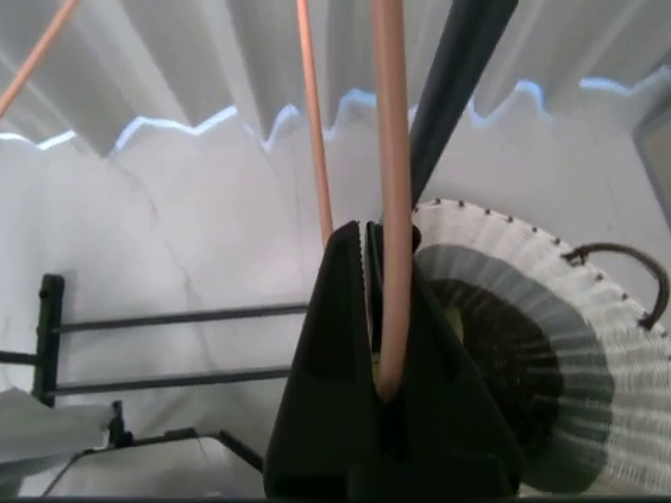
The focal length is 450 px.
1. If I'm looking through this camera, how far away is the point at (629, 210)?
117.8 cm
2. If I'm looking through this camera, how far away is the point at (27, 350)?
103.6 cm
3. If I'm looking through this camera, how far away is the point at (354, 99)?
120.2 cm
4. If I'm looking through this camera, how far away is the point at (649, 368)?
65.7 cm
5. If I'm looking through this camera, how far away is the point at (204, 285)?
109.3 cm
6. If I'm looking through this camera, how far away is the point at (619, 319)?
68.1 cm
